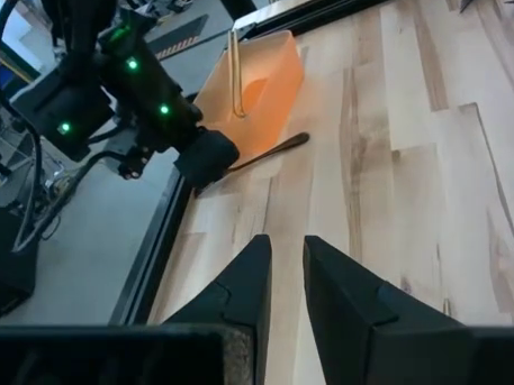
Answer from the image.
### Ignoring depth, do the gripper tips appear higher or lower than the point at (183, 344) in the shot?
higher

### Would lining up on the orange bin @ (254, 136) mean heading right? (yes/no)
no

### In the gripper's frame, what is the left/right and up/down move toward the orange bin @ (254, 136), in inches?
left: 0.4, down: 1.8

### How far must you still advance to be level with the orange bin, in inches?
14.8

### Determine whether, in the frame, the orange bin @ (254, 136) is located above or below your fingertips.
above

